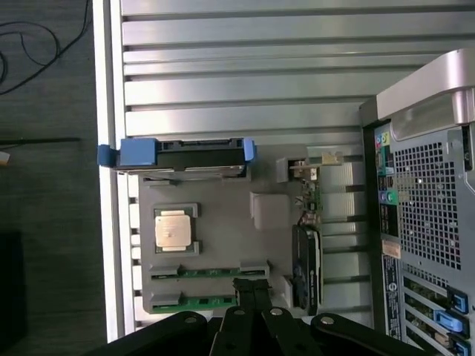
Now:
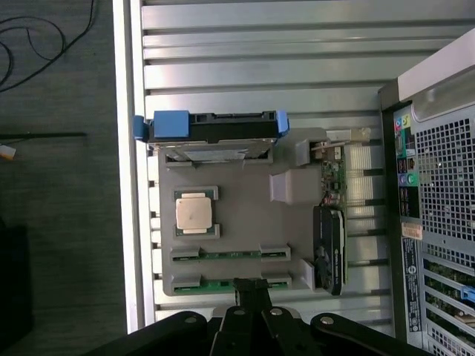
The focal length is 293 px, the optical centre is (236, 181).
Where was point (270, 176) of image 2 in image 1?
[250, 193]
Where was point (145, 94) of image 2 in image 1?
[126, 110]
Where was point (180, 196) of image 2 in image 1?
[160, 214]
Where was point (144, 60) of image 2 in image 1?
[125, 76]
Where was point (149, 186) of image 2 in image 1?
[130, 203]
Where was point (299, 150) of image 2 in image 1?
[279, 167]
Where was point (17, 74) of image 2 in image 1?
[11, 79]
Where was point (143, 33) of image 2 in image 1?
[124, 49]
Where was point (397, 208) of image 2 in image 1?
[378, 225]
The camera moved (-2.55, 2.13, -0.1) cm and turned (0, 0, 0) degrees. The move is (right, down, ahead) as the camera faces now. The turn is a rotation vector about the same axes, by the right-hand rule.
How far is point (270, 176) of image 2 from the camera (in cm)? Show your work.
Same point in image 1: (250, 193)
Lens distortion: small
With the camera's turn undone = (250, 193) rotated by (0, 0, 0) degrees = (250, 193)
Shift in x = 250 - 270 = -20 px
Pixels from centre = 250 - 236 = 14 px
Depth = (focal length * move right - pixels from centre * move ahead) / shift = (293 * (-2.55) - 14 * (-0.1)) / (-20) = (-747.15 - (-1.4)) / (-20) = -745.75 / (-20) = 37.3 cm
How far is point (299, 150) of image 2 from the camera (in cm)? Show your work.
Same point in image 1: (279, 167)
Lens distortion: small
With the camera's turn undone = (279, 167) rotated by (0, 0, 0) degrees = (279, 167)
Shift in x = 279 - 299 = -20 px
Pixels from centre = 279 - 236 = 43 px
Depth = (focal length * move right - pixels from centre * move ahead) / shift = (293 * (-2.55) - 43 * (-0.1)) / (-20) = (-747.15 - (-4.3)) / (-20) = -742.85 / (-20) = 37.1 cm
